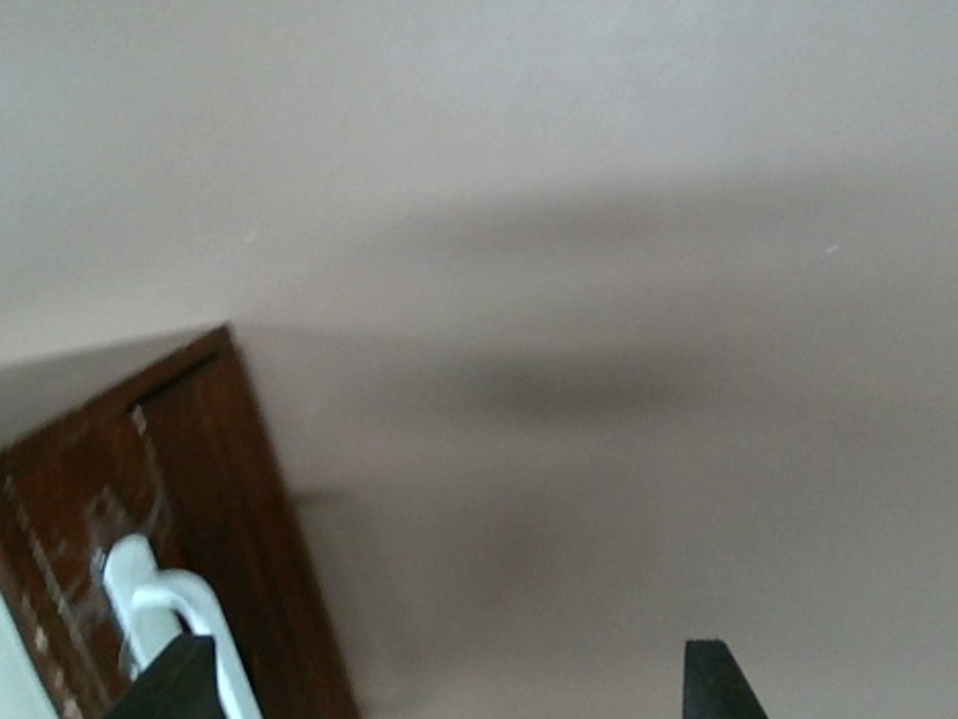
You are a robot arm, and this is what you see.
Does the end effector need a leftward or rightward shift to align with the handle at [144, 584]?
Left
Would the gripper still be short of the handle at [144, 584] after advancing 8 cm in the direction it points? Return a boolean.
True
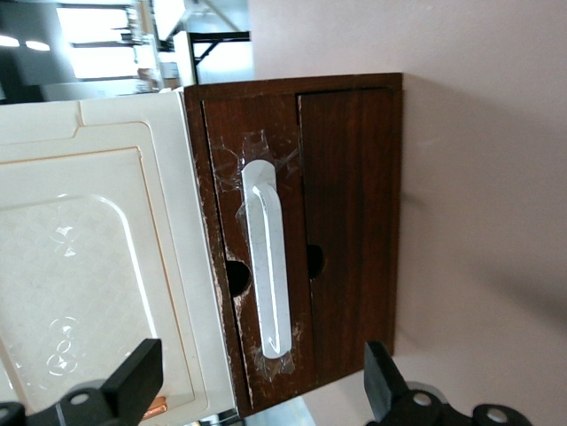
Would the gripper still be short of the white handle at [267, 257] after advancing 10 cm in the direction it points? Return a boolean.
True
